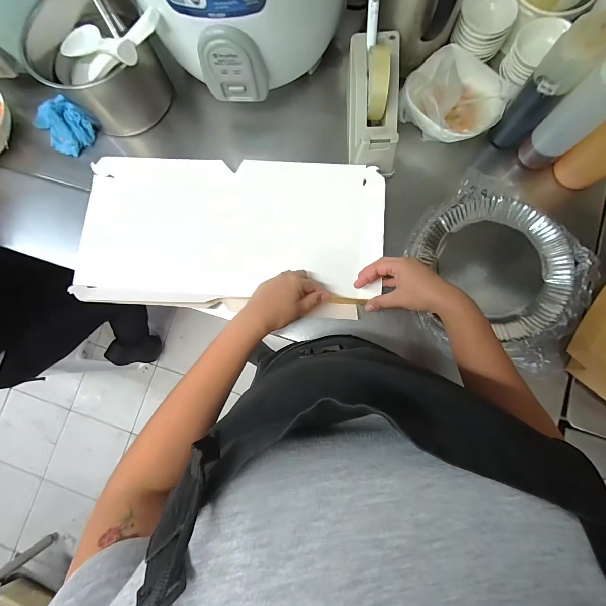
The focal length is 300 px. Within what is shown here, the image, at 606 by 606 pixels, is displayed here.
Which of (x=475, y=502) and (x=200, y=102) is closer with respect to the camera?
(x=475, y=502)

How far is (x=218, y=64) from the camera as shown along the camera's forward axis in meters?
0.446

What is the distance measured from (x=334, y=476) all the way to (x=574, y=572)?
0.356 feet

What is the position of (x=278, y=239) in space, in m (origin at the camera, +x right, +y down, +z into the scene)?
(-0.047, -0.122, 0.570)

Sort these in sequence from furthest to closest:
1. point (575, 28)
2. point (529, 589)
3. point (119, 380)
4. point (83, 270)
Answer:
point (119, 380), point (83, 270), point (575, 28), point (529, 589)

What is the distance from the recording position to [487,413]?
0.196 metres

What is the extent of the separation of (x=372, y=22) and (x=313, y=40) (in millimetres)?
101

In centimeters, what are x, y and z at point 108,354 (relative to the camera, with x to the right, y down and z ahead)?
(-75.0, 19.8, 113.5)

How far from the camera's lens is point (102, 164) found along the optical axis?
0.532 metres

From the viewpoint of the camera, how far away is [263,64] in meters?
0.465

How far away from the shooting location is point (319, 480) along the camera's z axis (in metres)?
0.164

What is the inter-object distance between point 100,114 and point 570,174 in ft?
2.706

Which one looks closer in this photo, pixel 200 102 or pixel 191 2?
pixel 191 2

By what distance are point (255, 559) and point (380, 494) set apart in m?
0.068

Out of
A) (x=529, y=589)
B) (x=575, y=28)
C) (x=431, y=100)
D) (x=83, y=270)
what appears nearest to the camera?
(x=529, y=589)

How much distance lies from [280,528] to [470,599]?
0.282ft

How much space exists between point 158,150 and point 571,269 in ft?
2.570

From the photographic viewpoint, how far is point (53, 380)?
130.1 centimetres

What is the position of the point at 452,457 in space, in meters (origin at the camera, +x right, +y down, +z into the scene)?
(0.084, 0.087, 0.166)

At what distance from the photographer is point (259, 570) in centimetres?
13.8

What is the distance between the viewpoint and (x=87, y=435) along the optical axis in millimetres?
1376

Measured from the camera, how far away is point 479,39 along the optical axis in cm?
50.2

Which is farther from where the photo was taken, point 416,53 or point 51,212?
point 51,212
